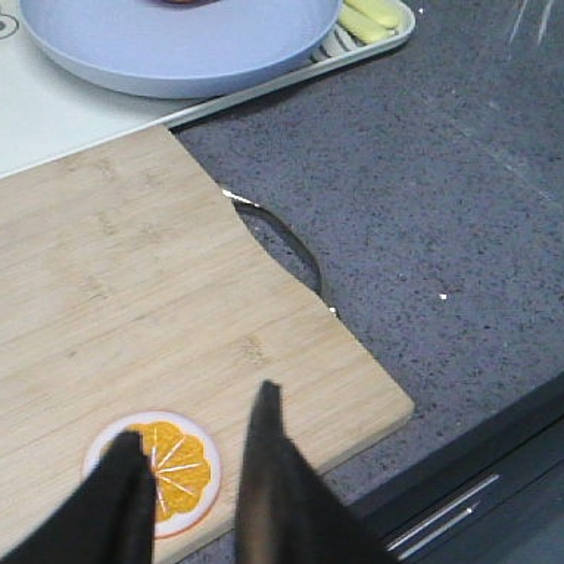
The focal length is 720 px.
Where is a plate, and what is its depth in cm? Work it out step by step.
Location: (140, 47)
Endpoints: (43, 49), (314, 49)
Size in the image = 314 - 43 = 271 px
Actual size ≈ 17.8 cm
Distance from the camera = focal length · actual size / size in the image = 720 · 17.8 / 271 = 47.3 cm
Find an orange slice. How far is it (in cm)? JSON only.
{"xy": [180, 449], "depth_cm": 31.2}
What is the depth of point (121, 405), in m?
0.329
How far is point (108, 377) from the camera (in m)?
0.337
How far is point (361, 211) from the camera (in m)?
0.429
